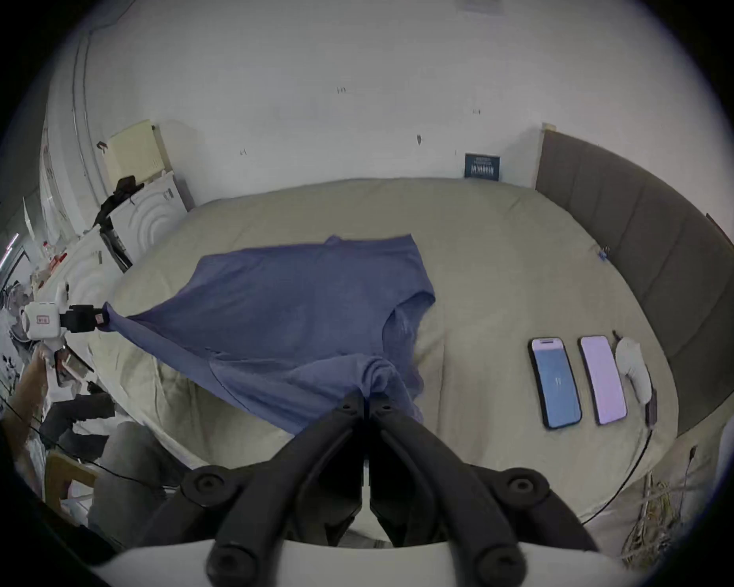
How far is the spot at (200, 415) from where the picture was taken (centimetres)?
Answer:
About 26.5 cm.
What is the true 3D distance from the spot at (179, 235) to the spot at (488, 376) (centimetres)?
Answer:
About 133.6 cm.
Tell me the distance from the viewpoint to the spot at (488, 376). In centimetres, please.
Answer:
About 27.7 cm.
